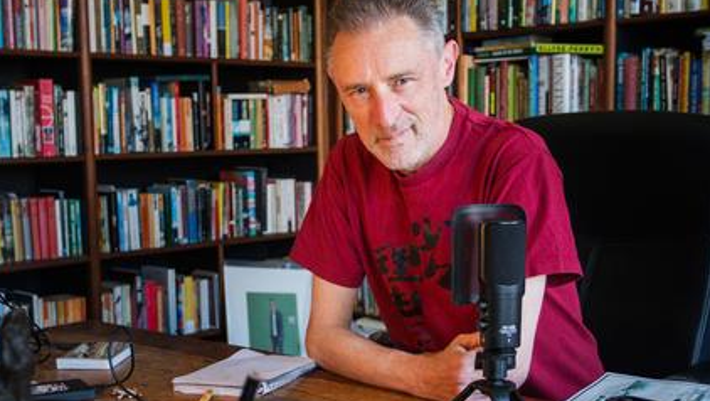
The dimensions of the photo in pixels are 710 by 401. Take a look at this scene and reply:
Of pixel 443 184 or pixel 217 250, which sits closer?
pixel 443 184

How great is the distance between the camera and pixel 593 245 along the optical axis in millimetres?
1873

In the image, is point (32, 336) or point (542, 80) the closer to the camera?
point (32, 336)

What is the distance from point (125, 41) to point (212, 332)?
1.16 m

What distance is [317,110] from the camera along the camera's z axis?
3.96m

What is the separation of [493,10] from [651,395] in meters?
2.56

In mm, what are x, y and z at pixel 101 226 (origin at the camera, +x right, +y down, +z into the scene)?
(-895, 92, 3282)

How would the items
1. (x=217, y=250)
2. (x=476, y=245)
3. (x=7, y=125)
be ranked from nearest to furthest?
(x=476, y=245)
(x=7, y=125)
(x=217, y=250)

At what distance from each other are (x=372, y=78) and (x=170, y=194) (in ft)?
6.72

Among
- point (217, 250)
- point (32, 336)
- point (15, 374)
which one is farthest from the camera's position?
point (217, 250)

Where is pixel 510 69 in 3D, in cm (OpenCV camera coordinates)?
(57, -47, 346)

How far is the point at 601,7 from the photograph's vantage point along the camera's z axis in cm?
323

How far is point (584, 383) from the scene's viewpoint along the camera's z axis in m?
1.64

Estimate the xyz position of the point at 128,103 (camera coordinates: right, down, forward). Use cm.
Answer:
(-81, -35, 335)

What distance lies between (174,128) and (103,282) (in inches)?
24.7

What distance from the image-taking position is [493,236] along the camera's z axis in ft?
3.61

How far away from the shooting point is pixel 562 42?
11.4 feet

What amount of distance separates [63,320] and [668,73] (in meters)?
2.19

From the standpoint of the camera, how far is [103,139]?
10.8 feet

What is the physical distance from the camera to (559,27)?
3.33 meters

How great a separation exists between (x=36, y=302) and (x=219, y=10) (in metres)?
1.31

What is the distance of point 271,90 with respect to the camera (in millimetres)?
3802

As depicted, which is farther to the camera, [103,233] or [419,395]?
[103,233]
